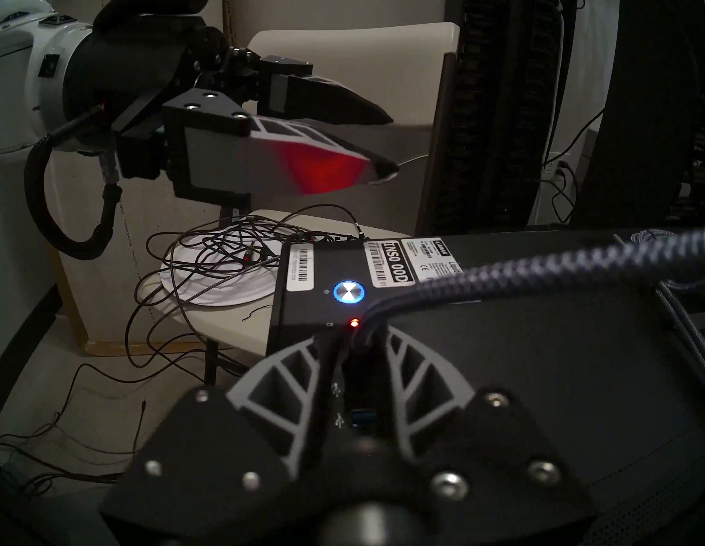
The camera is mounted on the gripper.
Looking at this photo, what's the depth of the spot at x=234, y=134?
115 mm

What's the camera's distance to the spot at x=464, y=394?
79 mm

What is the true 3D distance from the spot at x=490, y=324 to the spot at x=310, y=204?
977 mm

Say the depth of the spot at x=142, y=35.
119 mm

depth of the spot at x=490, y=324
155 mm

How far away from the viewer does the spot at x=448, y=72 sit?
501 mm

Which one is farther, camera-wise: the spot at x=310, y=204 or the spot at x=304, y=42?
The spot at x=310, y=204

